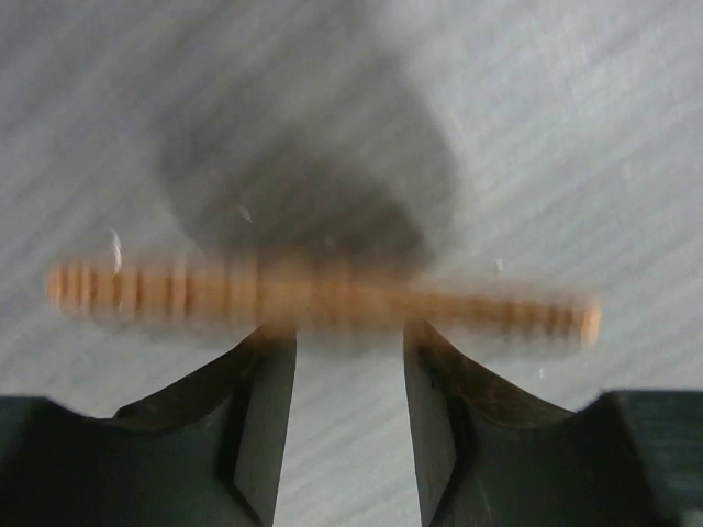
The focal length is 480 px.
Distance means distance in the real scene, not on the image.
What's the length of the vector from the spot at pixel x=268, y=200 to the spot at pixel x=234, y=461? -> 74 mm
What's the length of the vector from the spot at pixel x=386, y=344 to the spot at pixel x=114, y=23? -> 117 mm
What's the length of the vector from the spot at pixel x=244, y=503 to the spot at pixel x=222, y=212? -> 76 mm
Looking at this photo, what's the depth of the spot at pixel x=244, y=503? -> 81 mm
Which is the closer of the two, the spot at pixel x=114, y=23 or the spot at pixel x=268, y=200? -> the spot at pixel x=114, y=23
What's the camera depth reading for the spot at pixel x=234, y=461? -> 75 mm
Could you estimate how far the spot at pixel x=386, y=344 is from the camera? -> 161 mm
